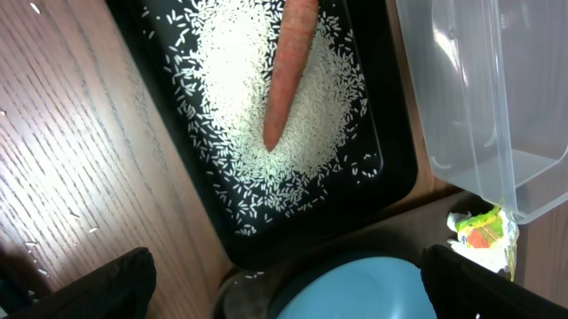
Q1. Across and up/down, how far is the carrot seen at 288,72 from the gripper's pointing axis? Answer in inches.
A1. Right 0.1 inches, up 1.4 inches

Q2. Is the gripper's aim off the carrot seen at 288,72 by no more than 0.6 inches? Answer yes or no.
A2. No

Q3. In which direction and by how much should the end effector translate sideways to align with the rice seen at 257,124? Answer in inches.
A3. Left 1.0 inches

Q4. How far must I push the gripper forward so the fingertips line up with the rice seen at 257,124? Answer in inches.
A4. 6.6 inches

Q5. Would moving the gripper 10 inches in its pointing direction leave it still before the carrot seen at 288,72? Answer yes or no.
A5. No

